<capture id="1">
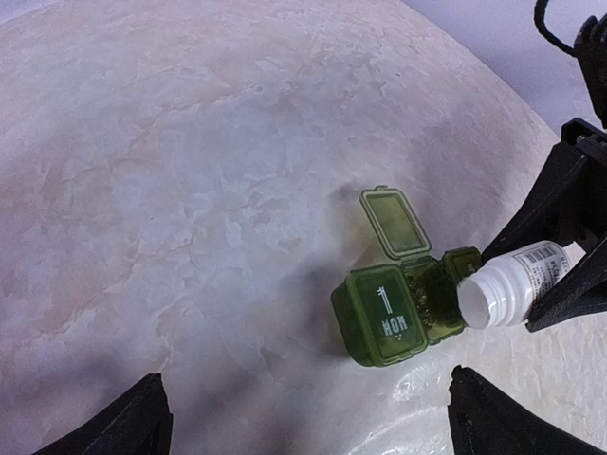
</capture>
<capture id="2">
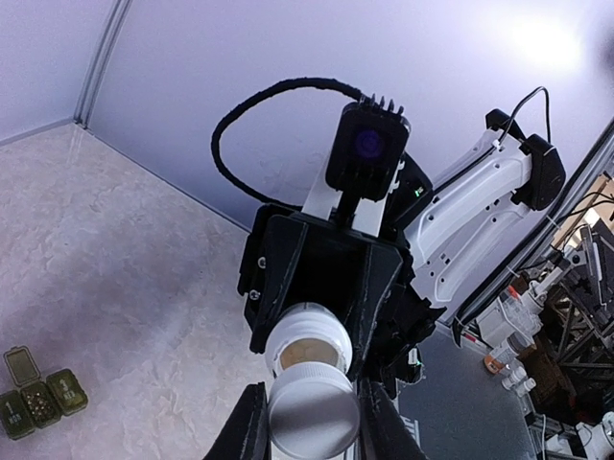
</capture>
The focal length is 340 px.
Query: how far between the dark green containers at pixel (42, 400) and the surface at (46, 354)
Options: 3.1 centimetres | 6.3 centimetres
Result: 6.3 centimetres
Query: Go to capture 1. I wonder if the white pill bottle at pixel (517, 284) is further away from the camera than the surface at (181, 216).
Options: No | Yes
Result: No
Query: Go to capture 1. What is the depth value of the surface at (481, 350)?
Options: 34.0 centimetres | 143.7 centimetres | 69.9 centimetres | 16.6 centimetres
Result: 16.6 centimetres
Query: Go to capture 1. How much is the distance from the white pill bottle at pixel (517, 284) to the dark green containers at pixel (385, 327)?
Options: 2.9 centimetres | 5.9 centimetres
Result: 5.9 centimetres
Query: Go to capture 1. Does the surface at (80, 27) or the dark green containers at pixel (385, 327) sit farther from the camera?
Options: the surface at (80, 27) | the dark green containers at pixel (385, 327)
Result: the surface at (80, 27)
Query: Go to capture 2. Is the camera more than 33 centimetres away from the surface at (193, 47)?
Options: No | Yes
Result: Yes
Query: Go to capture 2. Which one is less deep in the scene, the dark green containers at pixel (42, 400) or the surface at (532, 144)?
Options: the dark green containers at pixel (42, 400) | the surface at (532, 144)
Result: the dark green containers at pixel (42, 400)
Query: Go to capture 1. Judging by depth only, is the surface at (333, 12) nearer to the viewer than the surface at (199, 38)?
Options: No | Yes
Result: No
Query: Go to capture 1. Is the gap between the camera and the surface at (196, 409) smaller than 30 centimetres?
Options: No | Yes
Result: Yes
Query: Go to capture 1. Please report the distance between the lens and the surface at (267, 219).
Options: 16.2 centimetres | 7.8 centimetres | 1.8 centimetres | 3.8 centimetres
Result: 16.2 centimetres
